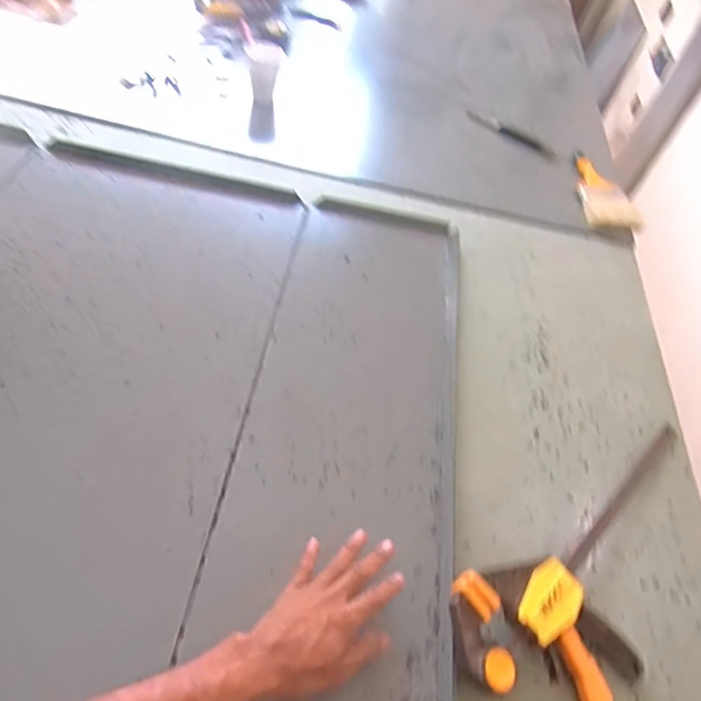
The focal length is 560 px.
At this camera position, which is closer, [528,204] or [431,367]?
[431,367]

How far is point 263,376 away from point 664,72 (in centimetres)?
196.9

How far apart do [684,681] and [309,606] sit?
1.287 feet

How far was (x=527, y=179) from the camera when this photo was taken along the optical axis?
1.135 metres

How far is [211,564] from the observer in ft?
1.830

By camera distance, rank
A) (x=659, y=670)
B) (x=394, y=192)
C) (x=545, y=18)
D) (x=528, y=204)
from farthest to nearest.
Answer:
(x=545, y=18) → (x=528, y=204) → (x=394, y=192) → (x=659, y=670)

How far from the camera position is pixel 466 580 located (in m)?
0.541

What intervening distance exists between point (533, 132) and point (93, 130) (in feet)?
2.982

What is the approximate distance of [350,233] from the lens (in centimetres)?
90.0

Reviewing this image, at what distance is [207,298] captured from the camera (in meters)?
0.761

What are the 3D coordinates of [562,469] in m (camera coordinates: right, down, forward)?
(0.265, 0.149, 0.692)

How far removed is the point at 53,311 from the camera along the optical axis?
71.0cm

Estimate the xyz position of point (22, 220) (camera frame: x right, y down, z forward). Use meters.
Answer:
(-0.479, -0.190, 0.811)

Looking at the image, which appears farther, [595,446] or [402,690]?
[595,446]

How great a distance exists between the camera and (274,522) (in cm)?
59.0

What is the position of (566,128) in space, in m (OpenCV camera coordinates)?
(0.497, -0.510, 1.276)

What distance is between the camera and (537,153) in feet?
3.859

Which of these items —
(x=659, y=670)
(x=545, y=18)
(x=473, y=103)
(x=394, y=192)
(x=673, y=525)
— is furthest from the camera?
(x=545, y=18)

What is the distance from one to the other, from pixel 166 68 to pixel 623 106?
1818mm

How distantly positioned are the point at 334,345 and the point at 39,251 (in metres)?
0.440

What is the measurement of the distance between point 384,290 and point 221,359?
26.2 cm

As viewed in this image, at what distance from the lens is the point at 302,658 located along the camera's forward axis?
0.455m

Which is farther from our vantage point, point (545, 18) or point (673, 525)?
point (545, 18)
